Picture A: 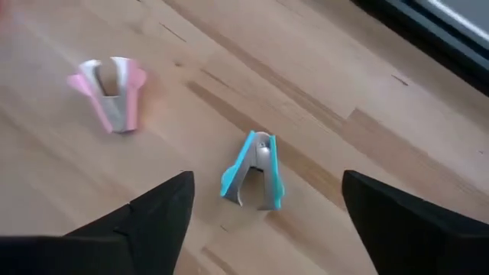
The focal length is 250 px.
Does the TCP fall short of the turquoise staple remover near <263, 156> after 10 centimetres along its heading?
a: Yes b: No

b

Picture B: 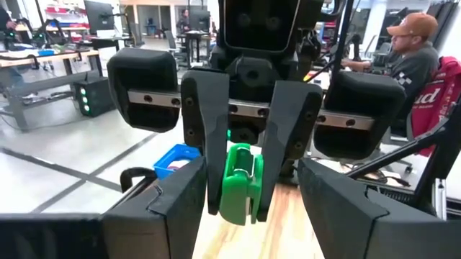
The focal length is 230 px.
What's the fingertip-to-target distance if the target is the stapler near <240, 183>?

1.7 centimetres.

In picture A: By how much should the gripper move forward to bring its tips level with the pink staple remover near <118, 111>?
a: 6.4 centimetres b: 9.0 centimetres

b

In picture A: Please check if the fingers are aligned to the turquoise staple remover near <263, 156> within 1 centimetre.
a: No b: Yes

a

